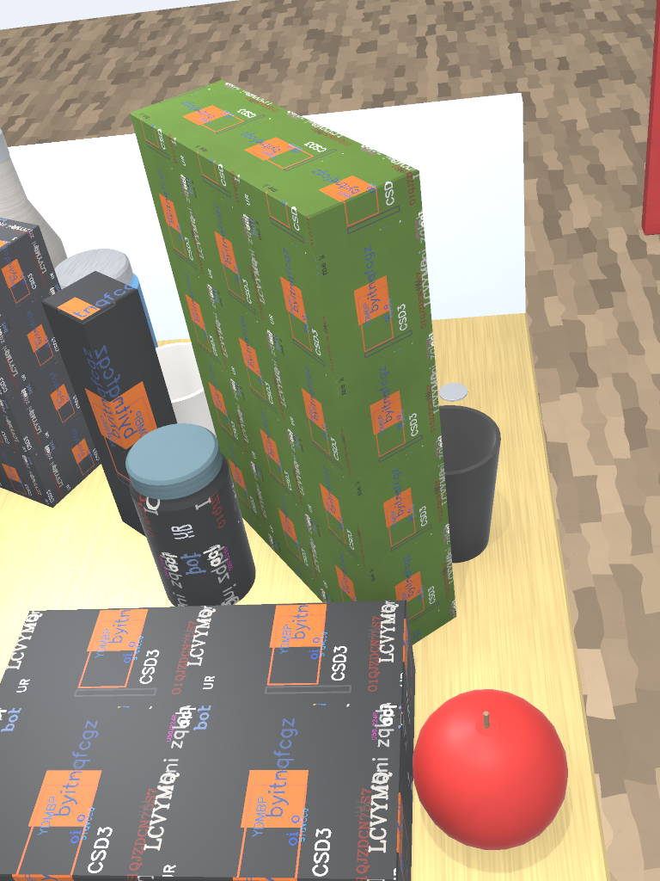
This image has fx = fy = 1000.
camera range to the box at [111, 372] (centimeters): 61.0
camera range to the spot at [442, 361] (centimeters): 82.3
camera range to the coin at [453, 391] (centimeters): 78.6
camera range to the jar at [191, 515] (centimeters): 58.3
